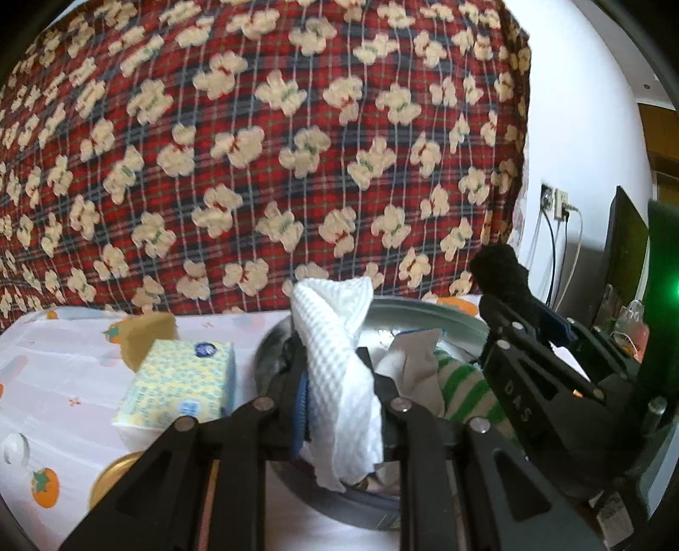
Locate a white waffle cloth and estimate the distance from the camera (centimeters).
(x=335, y=352), 10cm
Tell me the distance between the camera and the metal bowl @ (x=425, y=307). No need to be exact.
Around 33cm.
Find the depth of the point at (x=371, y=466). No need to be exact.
Around 7cm.
